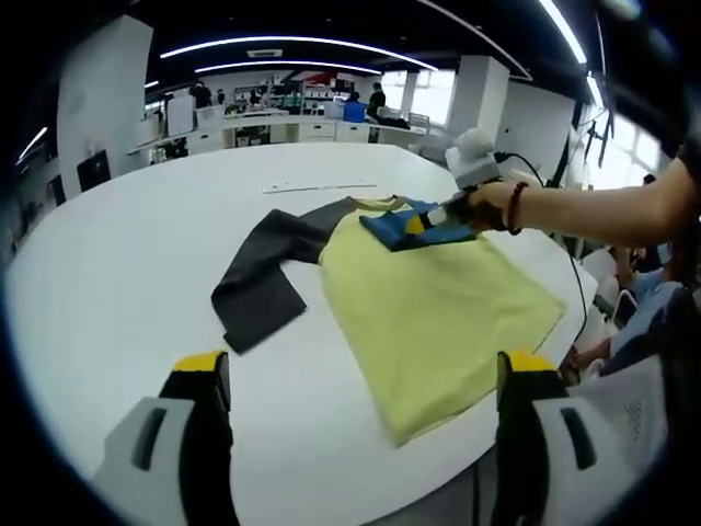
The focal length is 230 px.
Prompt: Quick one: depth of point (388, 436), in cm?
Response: ~14.9 cm

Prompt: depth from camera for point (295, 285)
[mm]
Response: ~274 mm

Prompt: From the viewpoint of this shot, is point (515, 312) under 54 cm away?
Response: yes

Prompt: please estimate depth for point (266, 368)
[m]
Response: ~0.185 m

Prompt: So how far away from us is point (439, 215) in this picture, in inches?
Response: ~12.0 in

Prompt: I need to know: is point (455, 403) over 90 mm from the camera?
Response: yes

